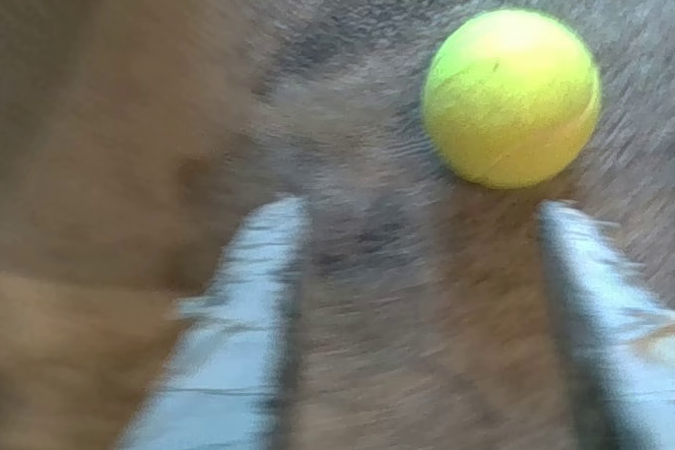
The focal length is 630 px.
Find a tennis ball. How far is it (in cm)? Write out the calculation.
Location: (511, 90)
Edges: (446, 163), (575, 34)
Span in pixels = sqrt((575 - 446)^2 + (163 - 34)^2) = 182 px
Real span ≈ 6.6 cm
Depth = focal length * real span / span in pixels = 630 * 6.6 / 182 = 22.8 cm
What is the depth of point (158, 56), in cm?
31.1
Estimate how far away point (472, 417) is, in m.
0.318
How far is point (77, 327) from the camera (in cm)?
35.9
